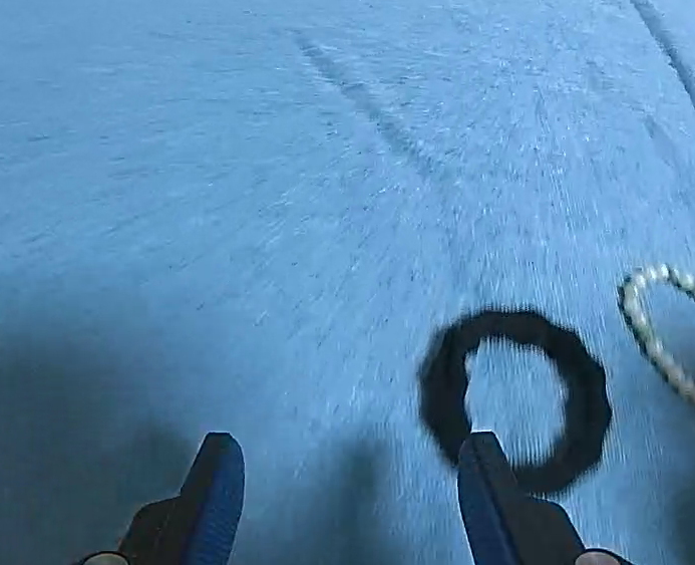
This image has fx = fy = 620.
[request] the spot at [284, 172] or the spot at [634, 537] nearer to camera
Format: JSON
[reply] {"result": "spot at [634, 537]"}
[request] Which is the closer of the two, the spot at [397, 399] or the spot at [578, 179]? Format: JSON
[reply] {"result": "spot at [397, 399]"}
[request] Which object lies further away from the lens, the spot at [96, 158] or the spot at [400, 353]? Format: JSON
[reply] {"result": "spot at [96, 158]"}
[request] What depth would a depth sensor at the camera report for the spot at [284, 505], in centimeters? No need to be exact. Format: JSON
[reply] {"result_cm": 15}
